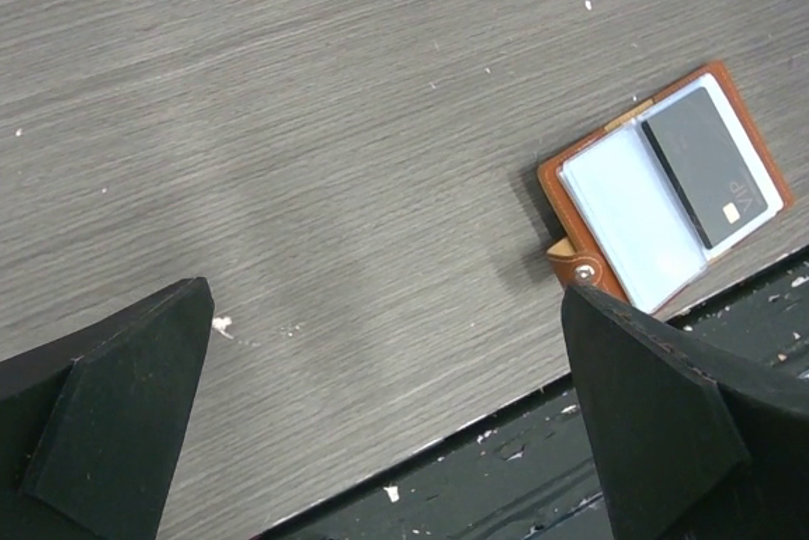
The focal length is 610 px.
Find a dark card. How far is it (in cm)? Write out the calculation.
Position in the image: (712, 179)
Edge pixels: (672, 104), (738, 228)
Apparent span = √((738 - 672)² + (228 - 104)²) = 140 px
Real span ≈ 8.4 cm
Depth = focal length × real span / apparent span = 610 × 8.4 / 140 = 36.6 cm
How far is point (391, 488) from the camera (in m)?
0.302
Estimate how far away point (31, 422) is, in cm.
7.6
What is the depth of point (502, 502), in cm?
31.5
